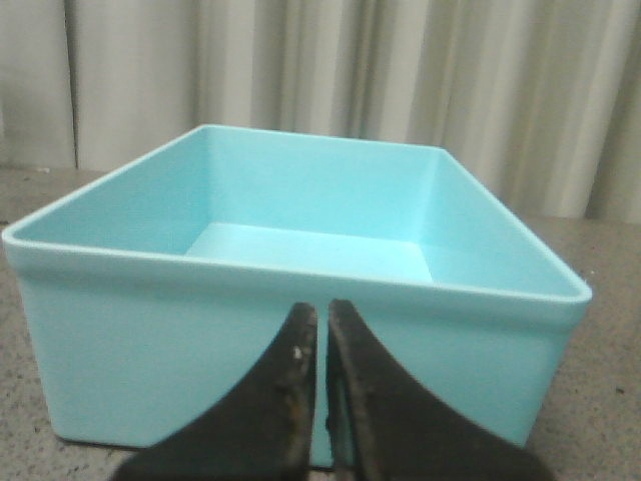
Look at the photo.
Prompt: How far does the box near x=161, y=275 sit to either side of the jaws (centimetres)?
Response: left by 6.2 centimetres

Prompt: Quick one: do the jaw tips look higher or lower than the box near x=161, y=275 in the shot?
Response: lower

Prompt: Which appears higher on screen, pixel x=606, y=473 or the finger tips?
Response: the finger tips

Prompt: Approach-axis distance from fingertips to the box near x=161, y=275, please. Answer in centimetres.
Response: 7.9 centimetres

